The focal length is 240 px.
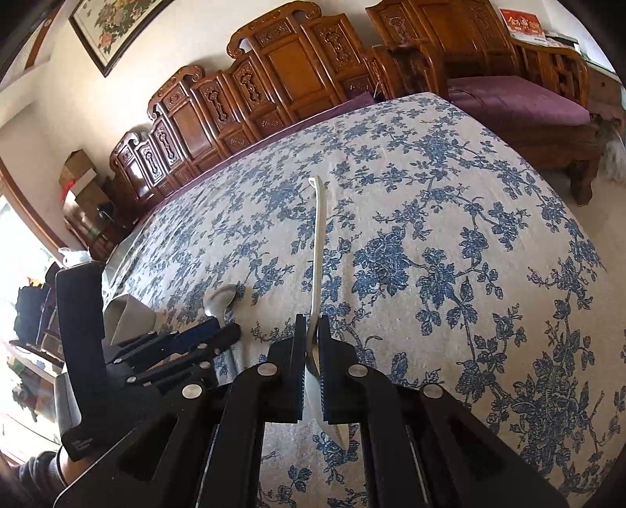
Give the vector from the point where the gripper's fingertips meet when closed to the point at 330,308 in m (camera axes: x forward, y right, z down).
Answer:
(0.055, 0.013, -0.002)

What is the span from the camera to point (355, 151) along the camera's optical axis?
334 millimetres

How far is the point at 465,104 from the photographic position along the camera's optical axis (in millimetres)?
459

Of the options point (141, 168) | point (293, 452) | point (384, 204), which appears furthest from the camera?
point (141, 168)

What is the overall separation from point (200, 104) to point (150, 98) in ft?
1.52

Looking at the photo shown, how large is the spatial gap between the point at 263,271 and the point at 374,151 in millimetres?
226

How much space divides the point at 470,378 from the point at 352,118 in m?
0.50

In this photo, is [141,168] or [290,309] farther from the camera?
[141,168]

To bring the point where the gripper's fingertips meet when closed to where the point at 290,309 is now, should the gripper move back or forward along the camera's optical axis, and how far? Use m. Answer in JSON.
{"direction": "forward", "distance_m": 0.074}

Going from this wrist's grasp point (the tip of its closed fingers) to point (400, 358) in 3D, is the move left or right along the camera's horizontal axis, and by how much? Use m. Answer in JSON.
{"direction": "right", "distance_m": 0.055}

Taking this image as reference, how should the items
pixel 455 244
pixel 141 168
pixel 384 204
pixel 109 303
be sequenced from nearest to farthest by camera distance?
pixel 455 244 < pixel 384 204 < pixel 109 303 < pixel 141 168

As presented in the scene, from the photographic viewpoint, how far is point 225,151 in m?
1.22

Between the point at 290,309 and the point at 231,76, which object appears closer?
the point at 290,309

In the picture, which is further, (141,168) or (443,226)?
(141,168)

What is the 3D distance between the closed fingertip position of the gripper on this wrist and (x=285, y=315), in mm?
76

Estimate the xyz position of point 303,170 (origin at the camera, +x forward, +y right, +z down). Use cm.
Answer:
(36.5, -1.3, -15.0)

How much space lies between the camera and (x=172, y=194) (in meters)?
1.39

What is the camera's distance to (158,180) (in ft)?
4.66

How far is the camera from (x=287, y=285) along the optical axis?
22.3cm

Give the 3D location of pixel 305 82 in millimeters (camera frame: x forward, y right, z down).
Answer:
(912, -28, -869)

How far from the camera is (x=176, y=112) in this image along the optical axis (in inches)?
42.74

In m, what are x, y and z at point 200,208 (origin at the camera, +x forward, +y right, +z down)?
(0.492, -0.249, -0.124)

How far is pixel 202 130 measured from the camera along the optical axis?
1151 millimetres

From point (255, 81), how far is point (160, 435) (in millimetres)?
1346

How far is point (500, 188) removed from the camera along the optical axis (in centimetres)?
17.3

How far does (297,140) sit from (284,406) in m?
0.52

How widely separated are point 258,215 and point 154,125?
1.53 m
